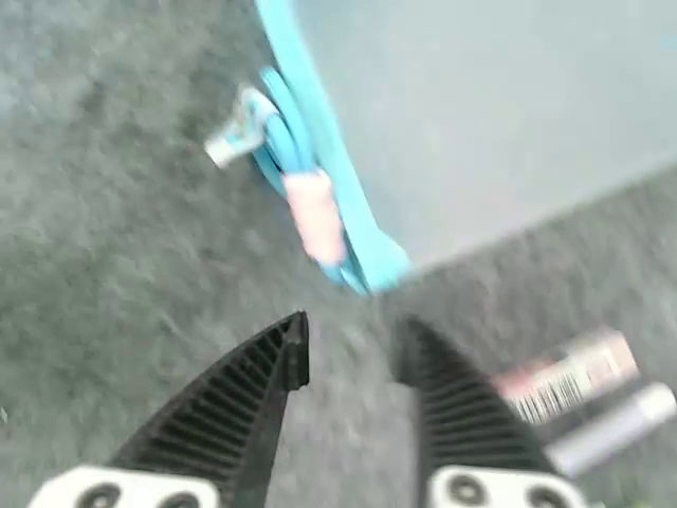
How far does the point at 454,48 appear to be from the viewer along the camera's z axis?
0.190m

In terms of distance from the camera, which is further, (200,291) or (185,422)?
(200,291)

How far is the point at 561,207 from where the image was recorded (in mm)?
200

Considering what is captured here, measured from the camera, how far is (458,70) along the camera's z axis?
19.1 cm

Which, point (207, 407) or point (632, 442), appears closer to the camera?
point (207, 407)

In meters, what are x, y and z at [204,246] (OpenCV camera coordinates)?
(-0.058, -0.003, 0.191)

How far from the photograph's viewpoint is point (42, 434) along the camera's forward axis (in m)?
0.194

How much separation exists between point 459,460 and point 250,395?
45mm

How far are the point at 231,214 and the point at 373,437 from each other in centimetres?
11.1

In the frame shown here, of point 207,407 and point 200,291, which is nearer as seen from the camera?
point 207,407

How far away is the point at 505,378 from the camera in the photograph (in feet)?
0.672

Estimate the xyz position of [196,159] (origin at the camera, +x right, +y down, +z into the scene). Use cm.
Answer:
(-6.0, -3.7, 18.7)

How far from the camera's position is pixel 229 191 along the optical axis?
0.620ft

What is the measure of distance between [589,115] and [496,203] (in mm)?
52

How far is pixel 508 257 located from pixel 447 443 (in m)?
0.128

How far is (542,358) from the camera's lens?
0.206 m

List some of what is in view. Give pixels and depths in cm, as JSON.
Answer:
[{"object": "barcoded stick", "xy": [572, 372], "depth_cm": 19.3}]

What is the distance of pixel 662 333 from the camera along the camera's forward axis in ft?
0.689
